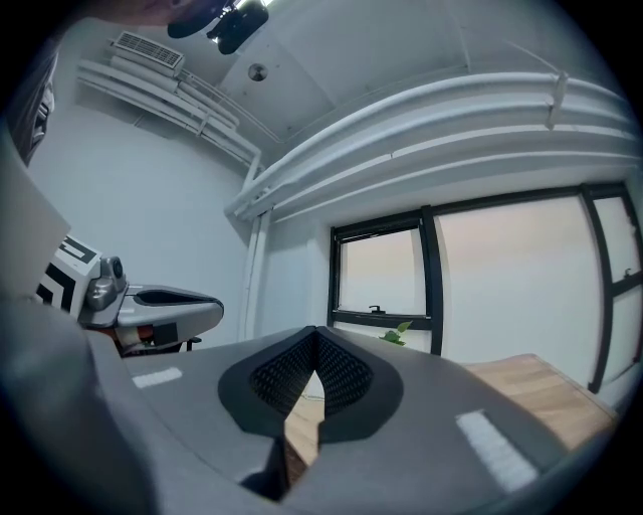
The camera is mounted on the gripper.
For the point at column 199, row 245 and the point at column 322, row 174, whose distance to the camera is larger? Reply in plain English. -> I'd go with the point at column 199, row 245.
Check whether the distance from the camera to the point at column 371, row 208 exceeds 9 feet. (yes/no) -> no
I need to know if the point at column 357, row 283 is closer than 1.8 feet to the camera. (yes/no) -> no
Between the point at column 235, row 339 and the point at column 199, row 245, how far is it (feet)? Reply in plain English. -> Just about 3.8 feet.
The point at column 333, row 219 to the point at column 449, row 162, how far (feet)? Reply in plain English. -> About 3.5 feet.
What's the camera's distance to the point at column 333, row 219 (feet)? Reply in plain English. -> 4.7 feet or so.
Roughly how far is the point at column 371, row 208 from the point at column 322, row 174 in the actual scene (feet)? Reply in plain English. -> Around 1.6 feet, point to point.
